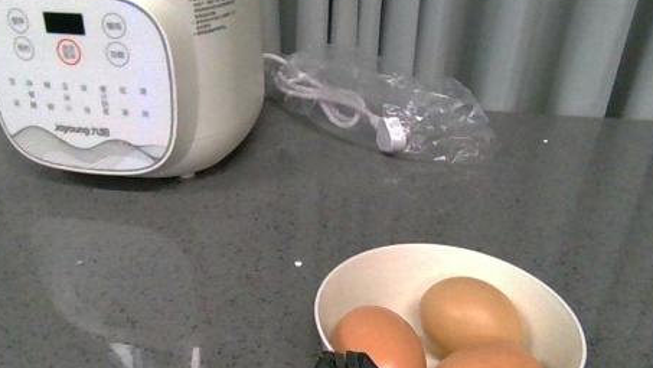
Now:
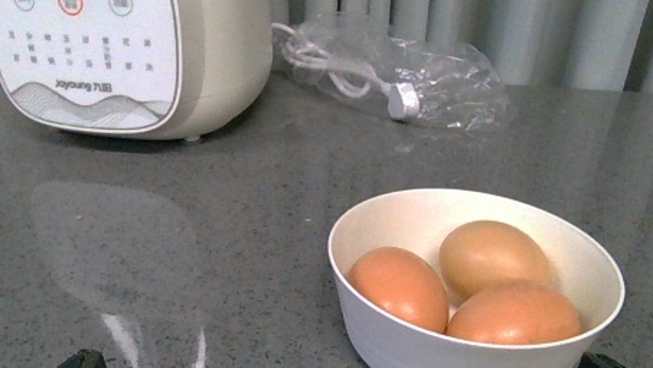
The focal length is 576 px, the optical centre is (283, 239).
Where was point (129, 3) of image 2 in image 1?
[125, 55]
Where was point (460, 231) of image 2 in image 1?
[439, 287]
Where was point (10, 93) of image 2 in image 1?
[11, 135]
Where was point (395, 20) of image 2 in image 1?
[384, 49]
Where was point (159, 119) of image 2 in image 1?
[155, 161]
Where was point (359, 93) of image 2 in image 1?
[349, 123]
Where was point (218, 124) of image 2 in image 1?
[212, 162]
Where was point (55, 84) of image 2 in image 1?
[54, 128]
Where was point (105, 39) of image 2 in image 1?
[103, 88]
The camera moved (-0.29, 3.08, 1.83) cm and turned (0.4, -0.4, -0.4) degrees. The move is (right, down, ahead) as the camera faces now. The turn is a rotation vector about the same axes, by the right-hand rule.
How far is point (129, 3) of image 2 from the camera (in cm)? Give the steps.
Match in image 1: (125, 55)
Lens distortion: small
Without the rotation = (125, 55) rotated by (-0.4, 0.4, 0.4) degrees = (131, 59)
Parallax in y = 59 - 3 = 56 px
Pixels from centre = 59 - 239 = -180 px
Depth = (focal length * move down - pixels from centre * move ahead) / parallax = (576 * 3.08 - (-180) * 1.83) / 56 = (1774.08 - (-329.4)) / 56 = 2103.48 / 56 = 37.6 cm
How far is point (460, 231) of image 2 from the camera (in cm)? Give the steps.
Match in image 1: (439, 287)
Lens distortion: small
Without the rotation = (439, 287) rotated by (-0.4, 0.4, 0.4) degrees = (443, 292)
Parallax in y = 292 - 231 = 61 px
Pixels from centre = 292 - 239 = 53 px
Depth = (focal length * move down - pixels from centre * move ahead) / parallax = (576 * 3.08 - 53 * 1.83) / 61 = (1774.08 - 96.99) / 61 = 1677.09 / 61 = 27.5 cm
